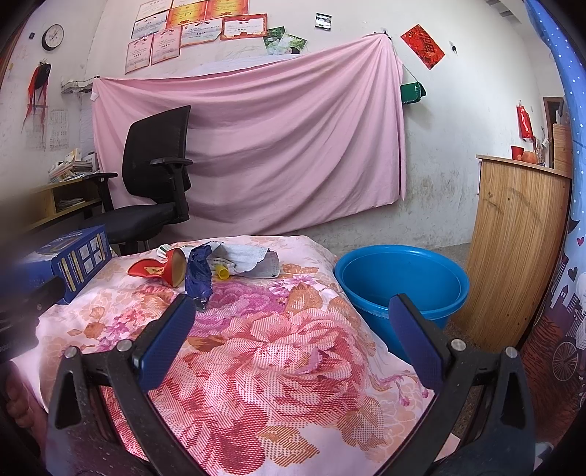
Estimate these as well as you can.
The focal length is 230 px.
Can you tell how far the point at (308,82) is from the camera? -> Close to 39.4 inches.
How far is the point at (449,136) away from the point at (107,215)? -> Somewhere around 83.2 inches.
Say the depth of the point at (441,375). -> Close to 2.0 inches.
Estimate the camera's range to the point at (185,237). -> Roughly 45.2 inches from the viewpoint.
Straight-line distance, the point at (185,237) to the point at (401,224)? -> ~52.5 inches
Tell me the distance from the viewpoint to the point at (449,136). -> Approximately 47.3 inches.
the depth at the point at (401,224)? -> It's 53.5 inches away.
